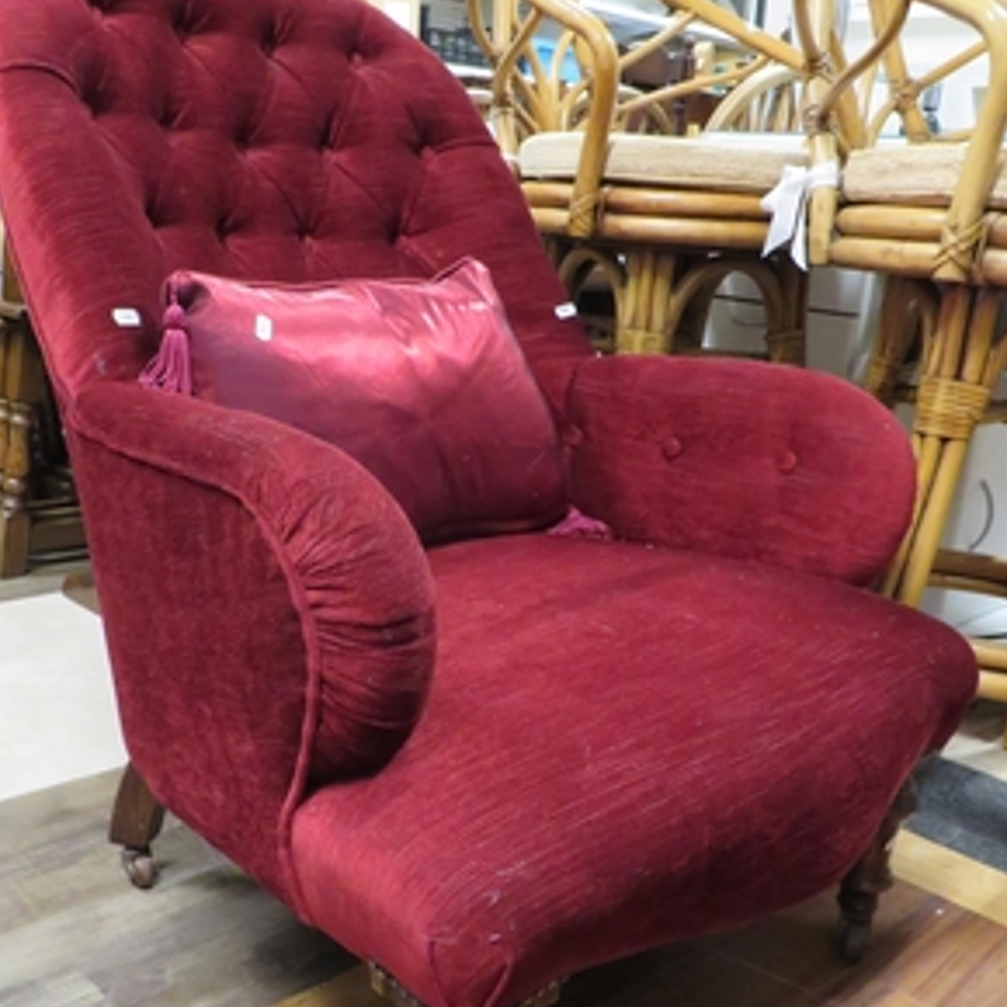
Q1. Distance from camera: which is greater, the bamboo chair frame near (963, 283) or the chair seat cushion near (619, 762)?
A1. the bamboo chair frame

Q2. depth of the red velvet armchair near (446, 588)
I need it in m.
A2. 1.54 m

